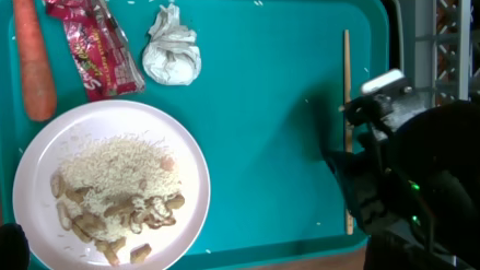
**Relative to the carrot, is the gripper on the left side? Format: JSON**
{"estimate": false}

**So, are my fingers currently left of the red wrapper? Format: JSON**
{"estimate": false}

